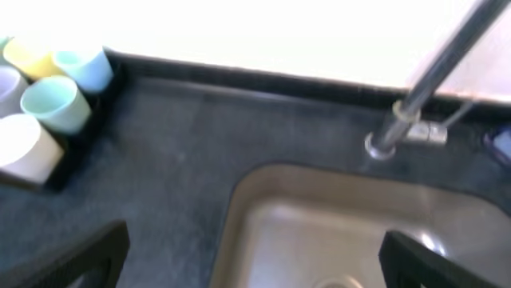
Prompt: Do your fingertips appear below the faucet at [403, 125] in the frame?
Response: Yes.

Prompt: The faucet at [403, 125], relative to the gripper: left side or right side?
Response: Hmm, right.

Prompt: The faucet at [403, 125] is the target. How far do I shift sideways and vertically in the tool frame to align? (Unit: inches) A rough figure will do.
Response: Shift 8 in right and 3 in down.

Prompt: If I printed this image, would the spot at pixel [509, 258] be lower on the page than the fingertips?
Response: Yes.

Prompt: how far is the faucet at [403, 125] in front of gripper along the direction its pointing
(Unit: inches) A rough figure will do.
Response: 10 in along the approach axis.

